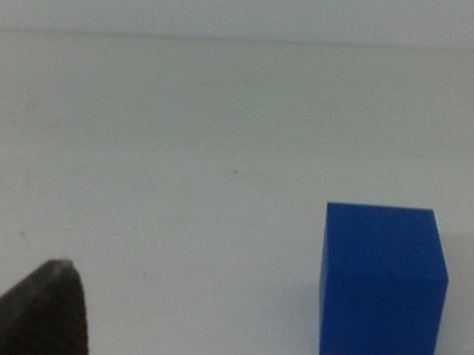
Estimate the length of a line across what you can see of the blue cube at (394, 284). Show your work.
Real size ≈ 5.0 cm
Opposite edges: (322, 279), (446, 288)
Apparent size = √((446 − 322)² + (288 − 279)²) = 124 px
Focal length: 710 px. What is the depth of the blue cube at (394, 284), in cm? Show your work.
Distance from the camera = focal length × real size ÷ apparent size = 710 × 5.0 ÷ 124 = 28.6 cm
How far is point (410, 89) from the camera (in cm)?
56.9
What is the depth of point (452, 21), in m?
0.640
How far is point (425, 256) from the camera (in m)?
0.298
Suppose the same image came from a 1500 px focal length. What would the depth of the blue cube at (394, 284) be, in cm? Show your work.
Distance from the camera = focal length × real size ÷ apparent size = 1500 × 5.0 ÷ 124 = 60.5 cm
